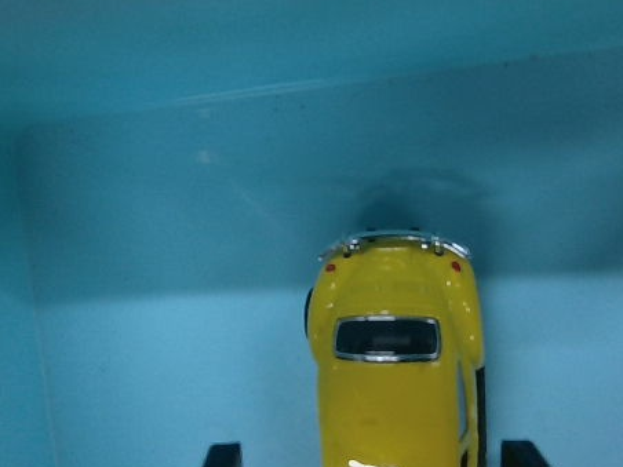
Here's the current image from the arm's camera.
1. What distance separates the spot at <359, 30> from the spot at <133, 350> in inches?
The distance is about 5.3in.
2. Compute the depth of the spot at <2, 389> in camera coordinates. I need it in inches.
Somewhere near 8.5in.
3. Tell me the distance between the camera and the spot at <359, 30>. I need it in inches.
It's about 6.1in away.
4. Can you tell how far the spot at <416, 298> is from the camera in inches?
Maybe 6.7in.
